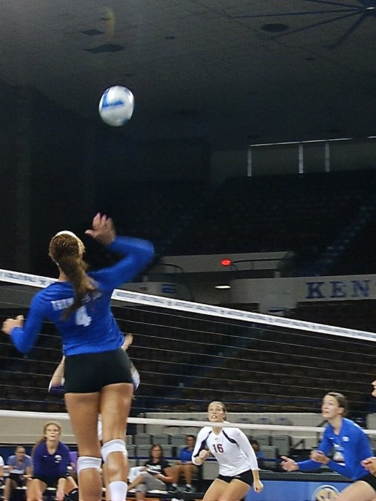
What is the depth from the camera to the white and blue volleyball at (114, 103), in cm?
809.4
